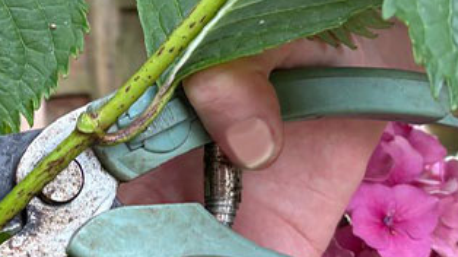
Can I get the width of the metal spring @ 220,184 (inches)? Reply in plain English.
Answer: The width of the metal spring @ 220,184 is 0.5 in.
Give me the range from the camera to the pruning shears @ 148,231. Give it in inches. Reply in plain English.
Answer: The pruning shears @ 148,231 has a depth from the camera of 18.4 in.
